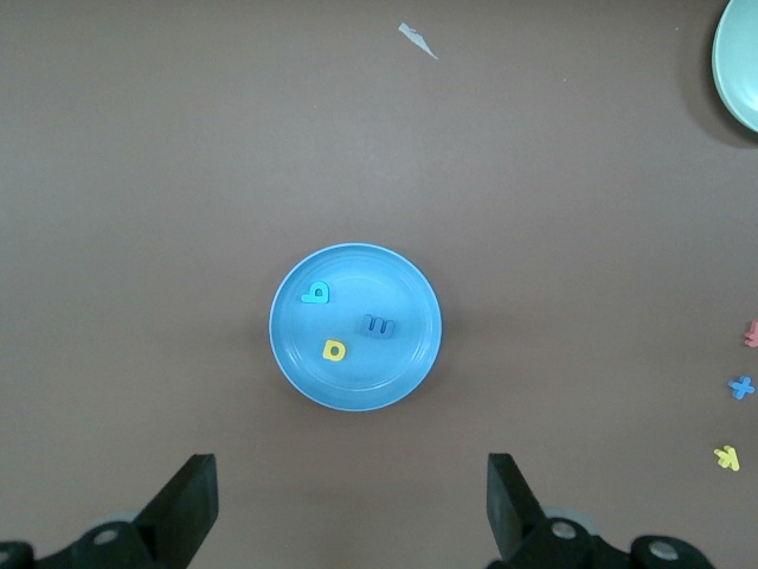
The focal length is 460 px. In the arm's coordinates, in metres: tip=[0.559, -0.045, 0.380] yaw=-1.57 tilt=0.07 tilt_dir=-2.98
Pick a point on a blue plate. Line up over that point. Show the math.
Blue plate: pixel (357, 319)
Spot straight below the gripper: (370, 290)
Offset right in the picture ≈ -0.016 m
Offset up in the picture ≈ -0.034 m
Picture right, in the arm's axes = (cos(yaw), sin(yaw)) = (cos(-1.57), sin(-1.57)) = (0.001, -1.000)
Picture up, in the arm's axes = (-sin(yaw), cos(yaw)) = (1.000, 0.001)
Move = offset right · picture right + offset up · picture up = -0.016 · (0.001, -1.000) + (-0.034) · (1.000, 0.001) = (-0.034, 0.016) m
New position = tip + move = (0.559, -0.045) + (-0.034, 0.016) = (0.525, -0.029) m
Distance to move = √((-0.034)² + 0.016²) = 0.038 m
Lined up before moving (within 0.02 m)? 0.038 ≥ 0.02, so no
